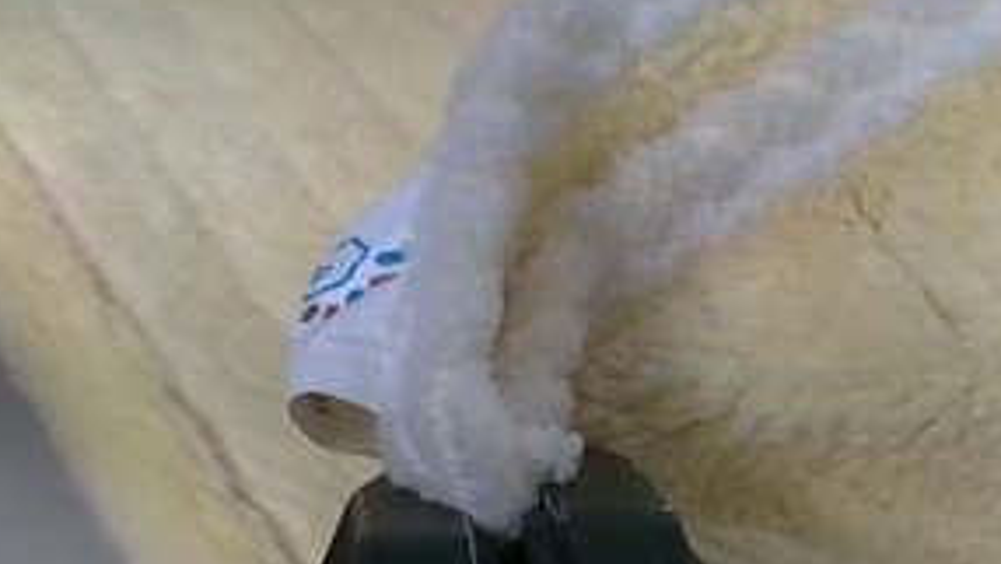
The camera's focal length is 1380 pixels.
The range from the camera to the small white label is 92 millimetres.
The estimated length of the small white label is 16 millimetres.
